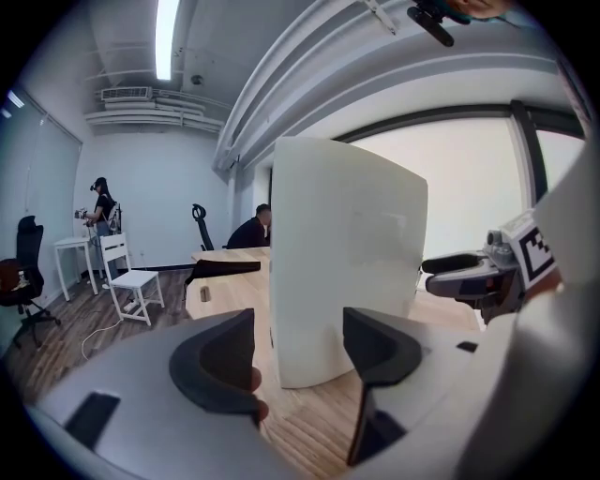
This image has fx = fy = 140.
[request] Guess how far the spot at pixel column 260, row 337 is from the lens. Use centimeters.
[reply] 26.0
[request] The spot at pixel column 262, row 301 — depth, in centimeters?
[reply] 40.6
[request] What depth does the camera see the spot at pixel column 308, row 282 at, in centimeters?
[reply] 12.4
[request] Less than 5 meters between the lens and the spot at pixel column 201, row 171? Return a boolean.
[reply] true
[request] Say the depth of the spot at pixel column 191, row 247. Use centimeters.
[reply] 227.0
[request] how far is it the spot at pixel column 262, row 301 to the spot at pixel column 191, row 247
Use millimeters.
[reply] 2633
